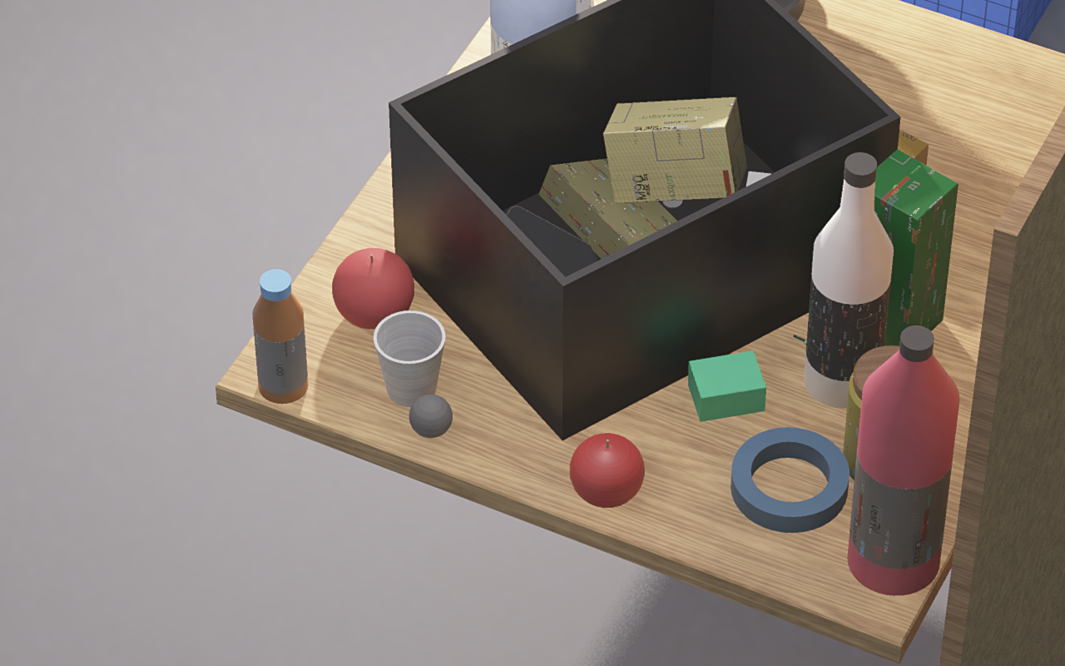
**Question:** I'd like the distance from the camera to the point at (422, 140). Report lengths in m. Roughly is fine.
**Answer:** ~3.7 m

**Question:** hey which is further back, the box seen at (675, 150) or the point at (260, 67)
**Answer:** The point at (260, 67)

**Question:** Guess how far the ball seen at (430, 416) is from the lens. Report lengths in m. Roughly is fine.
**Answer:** ~3.7 m

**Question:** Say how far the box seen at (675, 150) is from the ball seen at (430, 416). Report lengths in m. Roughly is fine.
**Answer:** ~0.4 m

